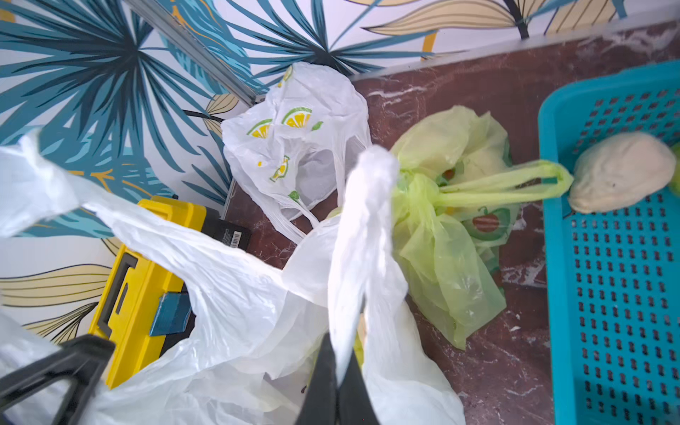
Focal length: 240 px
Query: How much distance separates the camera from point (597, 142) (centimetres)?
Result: Roughly 28.3 cm
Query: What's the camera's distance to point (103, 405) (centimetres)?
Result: Roughly 12.8 cm
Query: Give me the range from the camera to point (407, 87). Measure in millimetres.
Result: Roughly 465 mm
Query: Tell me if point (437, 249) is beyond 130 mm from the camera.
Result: Yes
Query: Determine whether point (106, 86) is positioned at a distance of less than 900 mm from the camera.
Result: Yes
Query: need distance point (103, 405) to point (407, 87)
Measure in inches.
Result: Roughly 21.0 in
